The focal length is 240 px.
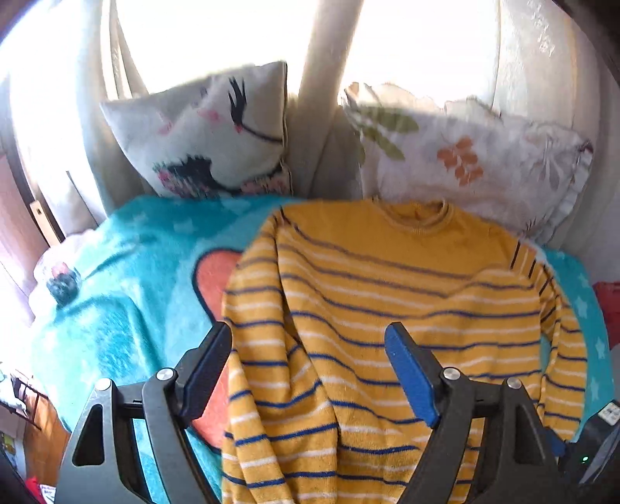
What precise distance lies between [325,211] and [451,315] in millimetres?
228

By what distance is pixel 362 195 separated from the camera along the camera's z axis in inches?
15.68

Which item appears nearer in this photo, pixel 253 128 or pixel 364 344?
pixel 364 344

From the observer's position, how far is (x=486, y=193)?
276 mm

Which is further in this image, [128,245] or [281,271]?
[128,245]

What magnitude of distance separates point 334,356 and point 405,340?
120 mm

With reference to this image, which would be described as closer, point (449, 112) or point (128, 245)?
point (449, 112)

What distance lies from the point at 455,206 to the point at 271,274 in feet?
0.97

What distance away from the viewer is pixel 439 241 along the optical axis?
32.7 centimetres

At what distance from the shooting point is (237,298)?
0.779 feet

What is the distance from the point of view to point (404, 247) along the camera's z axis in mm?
322

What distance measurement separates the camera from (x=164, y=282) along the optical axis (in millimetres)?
279

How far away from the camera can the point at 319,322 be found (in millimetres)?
220

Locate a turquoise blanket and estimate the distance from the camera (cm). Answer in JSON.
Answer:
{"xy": [128, 295], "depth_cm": 25.7}

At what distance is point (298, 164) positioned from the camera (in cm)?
40.1

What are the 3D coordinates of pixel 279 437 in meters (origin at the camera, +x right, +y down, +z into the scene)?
(-0.023, 0.141, 0.150)

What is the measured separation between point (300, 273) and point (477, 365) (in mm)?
229

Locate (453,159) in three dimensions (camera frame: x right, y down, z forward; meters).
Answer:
(0.202, -0.139, 0.265)
